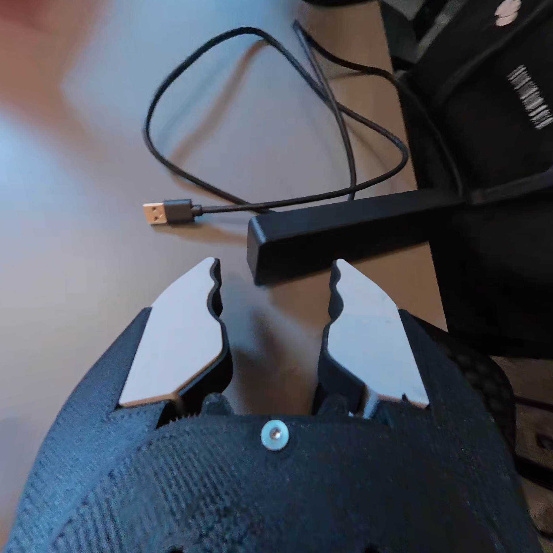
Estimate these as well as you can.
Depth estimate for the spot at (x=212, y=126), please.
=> 0.183 m
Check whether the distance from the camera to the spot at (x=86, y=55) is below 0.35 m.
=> yes
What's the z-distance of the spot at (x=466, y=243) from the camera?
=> 0.213 m
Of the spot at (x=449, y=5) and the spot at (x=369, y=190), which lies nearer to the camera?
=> the spot at (x=369, y=190)
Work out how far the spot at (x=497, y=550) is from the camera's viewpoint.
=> 0.037 m
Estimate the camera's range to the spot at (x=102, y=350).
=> 0.136 m
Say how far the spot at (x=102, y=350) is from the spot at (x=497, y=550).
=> 0.169 m
